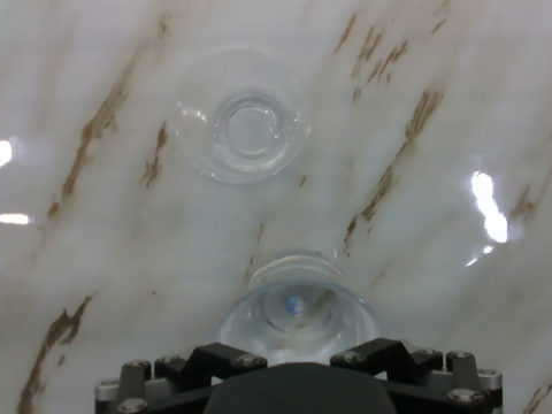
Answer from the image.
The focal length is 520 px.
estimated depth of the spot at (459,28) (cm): 35
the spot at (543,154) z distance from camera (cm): 35
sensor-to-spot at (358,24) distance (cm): 35
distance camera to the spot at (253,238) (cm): 36
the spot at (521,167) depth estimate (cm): 35
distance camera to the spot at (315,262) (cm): 36
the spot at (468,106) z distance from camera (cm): 35
